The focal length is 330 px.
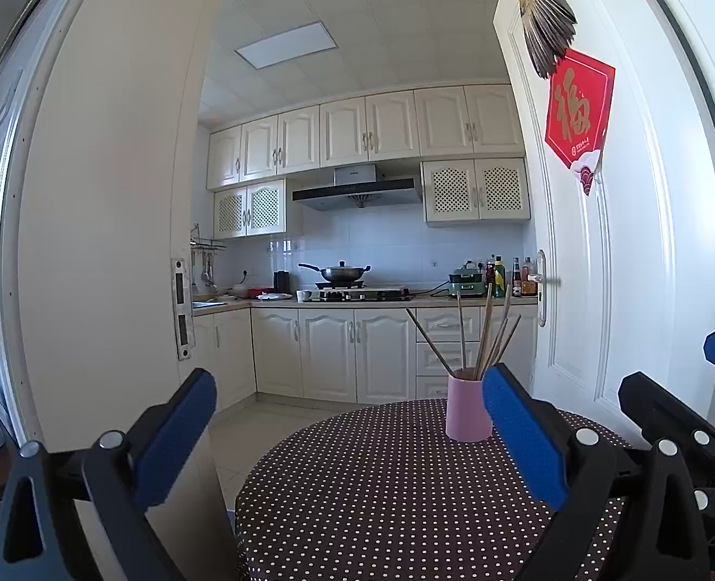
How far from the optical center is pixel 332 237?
2614 millimetres

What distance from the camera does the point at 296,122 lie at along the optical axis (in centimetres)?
228.5

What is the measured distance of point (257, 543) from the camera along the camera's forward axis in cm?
26.6

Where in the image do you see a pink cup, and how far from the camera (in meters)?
(468,408), 0.456 meters

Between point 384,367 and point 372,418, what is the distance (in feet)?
4.944

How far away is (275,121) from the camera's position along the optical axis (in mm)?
2337

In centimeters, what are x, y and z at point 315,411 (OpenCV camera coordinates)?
(-28.0, 82.0, 216.6)

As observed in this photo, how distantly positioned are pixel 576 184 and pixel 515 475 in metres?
0.671

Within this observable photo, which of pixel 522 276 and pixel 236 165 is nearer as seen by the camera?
pixel 522 276

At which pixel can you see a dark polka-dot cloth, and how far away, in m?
(391, 508), 0.325 m

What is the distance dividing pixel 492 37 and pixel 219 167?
7.463ft

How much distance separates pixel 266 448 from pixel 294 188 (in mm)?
1850

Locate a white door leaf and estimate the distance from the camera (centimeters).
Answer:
(103, 264), 29.5 centimeters

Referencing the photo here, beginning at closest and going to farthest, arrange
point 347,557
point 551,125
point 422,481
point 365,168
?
point 347,557, point 422,481, point 551,125, point 365,168

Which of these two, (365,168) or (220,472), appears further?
(365,168)

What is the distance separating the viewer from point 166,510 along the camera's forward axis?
1.105 feet

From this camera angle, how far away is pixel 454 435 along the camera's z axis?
471 mm

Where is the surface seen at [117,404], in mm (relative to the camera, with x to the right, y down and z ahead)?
(-276, 137, 302)

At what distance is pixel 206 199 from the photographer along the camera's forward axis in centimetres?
255.7

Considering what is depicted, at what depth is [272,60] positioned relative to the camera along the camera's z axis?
5.418 feet
